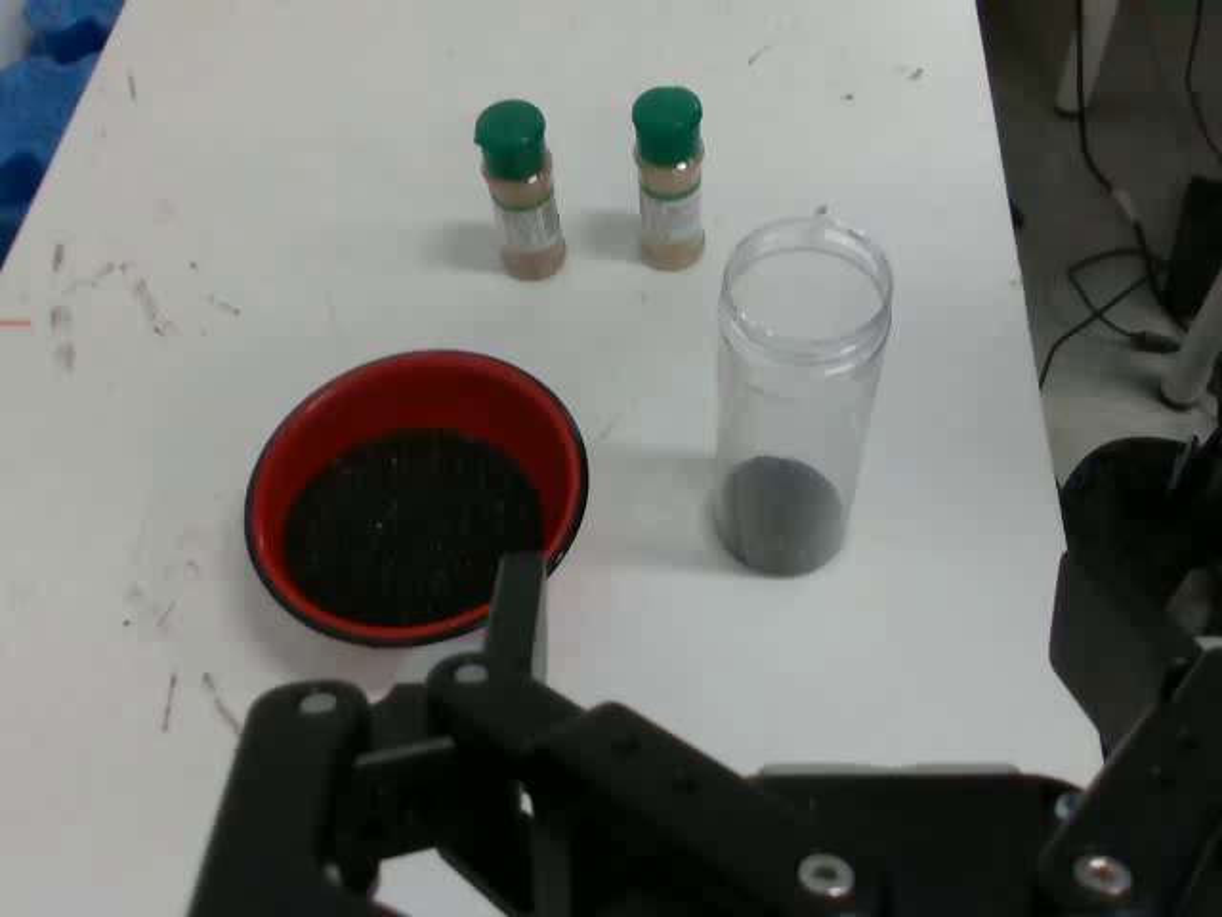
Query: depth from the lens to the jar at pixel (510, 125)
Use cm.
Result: about 59 cm
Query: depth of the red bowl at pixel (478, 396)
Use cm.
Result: about 57 cm
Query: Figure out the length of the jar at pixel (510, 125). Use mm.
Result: about 102 mm
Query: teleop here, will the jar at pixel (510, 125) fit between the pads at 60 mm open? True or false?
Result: true
